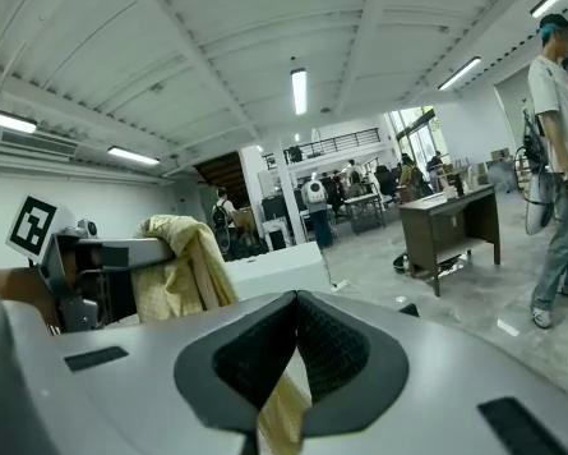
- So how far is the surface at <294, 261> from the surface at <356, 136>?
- 430 cm.
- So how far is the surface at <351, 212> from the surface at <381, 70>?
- 285 cm.
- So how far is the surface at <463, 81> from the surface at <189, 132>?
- 617 cm.
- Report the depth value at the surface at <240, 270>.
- 183 cm.
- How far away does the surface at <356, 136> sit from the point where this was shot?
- 449 cm.
